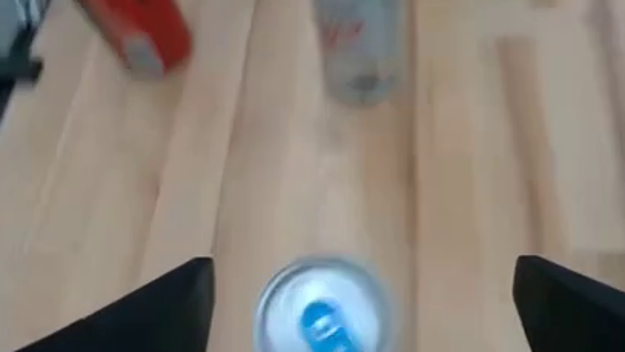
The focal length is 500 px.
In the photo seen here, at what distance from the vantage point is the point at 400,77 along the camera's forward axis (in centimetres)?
38.1

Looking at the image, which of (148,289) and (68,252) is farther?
(68,252)

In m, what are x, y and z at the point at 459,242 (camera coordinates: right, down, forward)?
(0.097, 0.044, 0.323)

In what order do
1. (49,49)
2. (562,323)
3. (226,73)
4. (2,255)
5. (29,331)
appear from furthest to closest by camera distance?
(49,49)
(226,73)
(2,255)
(29,331)
(562,323)

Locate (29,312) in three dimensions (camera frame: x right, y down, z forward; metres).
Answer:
(-0.191, 0.092, 0.335)

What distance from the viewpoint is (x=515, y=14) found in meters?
0.404

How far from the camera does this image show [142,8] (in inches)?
14.30

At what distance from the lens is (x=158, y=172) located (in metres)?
0.374

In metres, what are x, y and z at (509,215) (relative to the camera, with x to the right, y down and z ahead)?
(0.131, 0.027, 0.327)

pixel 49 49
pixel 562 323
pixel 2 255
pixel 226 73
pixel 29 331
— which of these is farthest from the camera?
pixel 49 49

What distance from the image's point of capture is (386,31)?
1.048 ft

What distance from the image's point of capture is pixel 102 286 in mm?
337

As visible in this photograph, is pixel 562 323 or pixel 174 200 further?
pixel 174 200

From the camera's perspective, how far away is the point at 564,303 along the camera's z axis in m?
0.086

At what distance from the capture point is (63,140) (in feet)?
1.311

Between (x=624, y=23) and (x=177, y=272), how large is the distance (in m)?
0.424

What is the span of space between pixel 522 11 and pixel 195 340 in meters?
0.403

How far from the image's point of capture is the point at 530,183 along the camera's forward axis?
1.101 feet

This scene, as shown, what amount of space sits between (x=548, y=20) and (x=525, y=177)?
0.147 meters

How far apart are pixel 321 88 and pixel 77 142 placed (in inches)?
7.80

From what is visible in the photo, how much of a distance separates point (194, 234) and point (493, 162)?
0.709 feet

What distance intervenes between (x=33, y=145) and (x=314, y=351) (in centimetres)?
33.2

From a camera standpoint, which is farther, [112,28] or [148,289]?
[112,28]
